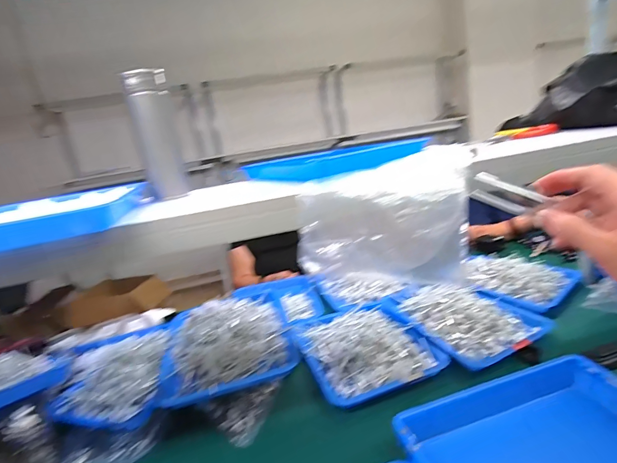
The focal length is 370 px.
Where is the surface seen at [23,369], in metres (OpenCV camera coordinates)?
(-0.550, 0.266, 0.730)

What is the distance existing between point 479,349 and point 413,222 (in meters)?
0.433

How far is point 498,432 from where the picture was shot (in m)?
0.614

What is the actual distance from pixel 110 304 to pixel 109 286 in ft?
0.353

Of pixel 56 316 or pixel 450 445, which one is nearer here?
pixel 450 445

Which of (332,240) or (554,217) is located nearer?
(554,217)

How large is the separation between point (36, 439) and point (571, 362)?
924 mm

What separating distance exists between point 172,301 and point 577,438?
7.517ft

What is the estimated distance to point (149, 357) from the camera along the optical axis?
0.754 metres

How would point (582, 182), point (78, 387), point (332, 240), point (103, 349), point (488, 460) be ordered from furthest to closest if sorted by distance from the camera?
point (103, 349) > point (78, 387) > point (488, 460) > point (332, 240) > point (582, 182)

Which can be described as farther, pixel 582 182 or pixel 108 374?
pixel 108 374

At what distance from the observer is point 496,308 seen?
0.859 meters

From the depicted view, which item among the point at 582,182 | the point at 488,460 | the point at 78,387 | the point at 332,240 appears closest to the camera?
the point at 582,182

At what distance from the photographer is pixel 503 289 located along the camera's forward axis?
973 mm

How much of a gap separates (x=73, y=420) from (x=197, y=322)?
26.5 cm

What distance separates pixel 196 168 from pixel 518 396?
2593 millimetres

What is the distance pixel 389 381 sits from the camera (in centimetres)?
70.4

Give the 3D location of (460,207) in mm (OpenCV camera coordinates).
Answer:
(198, -31, 481)

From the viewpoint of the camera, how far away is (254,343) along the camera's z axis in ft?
2.349

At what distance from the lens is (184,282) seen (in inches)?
99.74

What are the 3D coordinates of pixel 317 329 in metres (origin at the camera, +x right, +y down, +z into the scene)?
(0.023, 0.236, 0.893)

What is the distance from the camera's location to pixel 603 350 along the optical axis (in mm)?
747

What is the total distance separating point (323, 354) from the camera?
79.8cm
